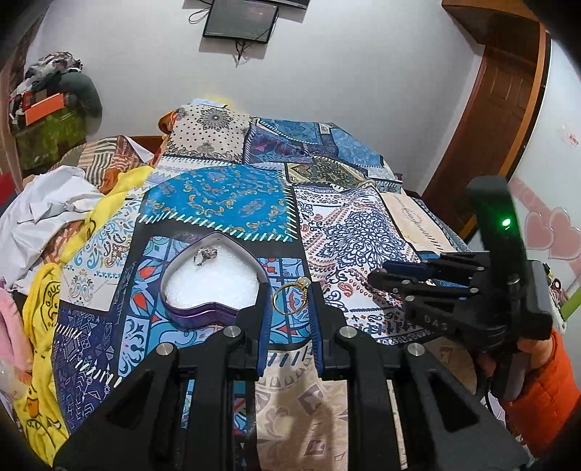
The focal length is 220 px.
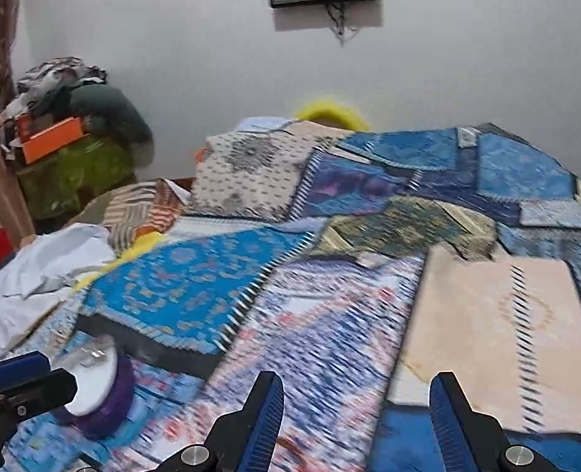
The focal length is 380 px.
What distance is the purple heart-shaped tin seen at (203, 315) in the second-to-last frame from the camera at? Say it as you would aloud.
One hundred sixty-nine millimetres.
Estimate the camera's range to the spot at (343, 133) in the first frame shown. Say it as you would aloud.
Eight hundred thirty-six millimetres.
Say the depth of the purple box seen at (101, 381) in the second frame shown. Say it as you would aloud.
Two hundred ninety-seven millimetres.
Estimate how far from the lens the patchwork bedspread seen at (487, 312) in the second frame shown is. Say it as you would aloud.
Three hundred five millimetres.
